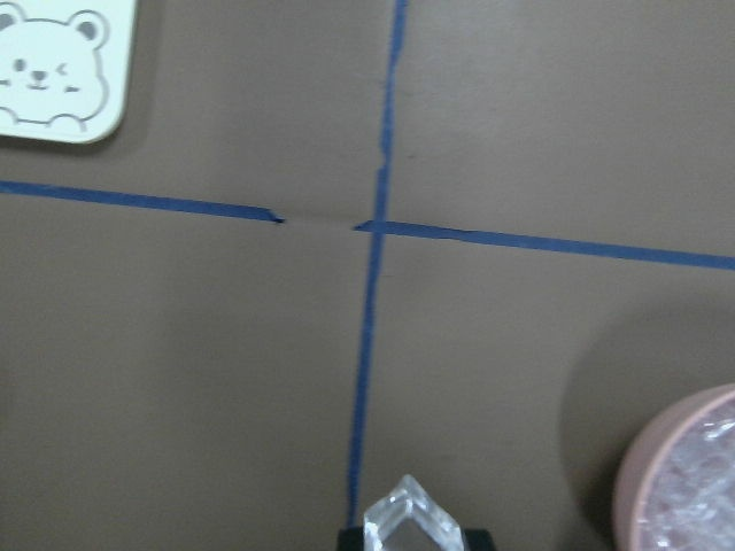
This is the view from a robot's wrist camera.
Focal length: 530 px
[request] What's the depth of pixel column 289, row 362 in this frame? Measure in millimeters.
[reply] Approximately 410 mm
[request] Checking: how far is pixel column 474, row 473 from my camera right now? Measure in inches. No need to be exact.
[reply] Approximately 16 in
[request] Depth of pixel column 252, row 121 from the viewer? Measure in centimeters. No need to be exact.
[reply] Approximately 42 cm
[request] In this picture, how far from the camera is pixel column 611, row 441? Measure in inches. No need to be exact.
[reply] Approximately 16 in
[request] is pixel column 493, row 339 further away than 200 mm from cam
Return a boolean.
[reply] True
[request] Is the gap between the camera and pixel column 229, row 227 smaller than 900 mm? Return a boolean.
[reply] True
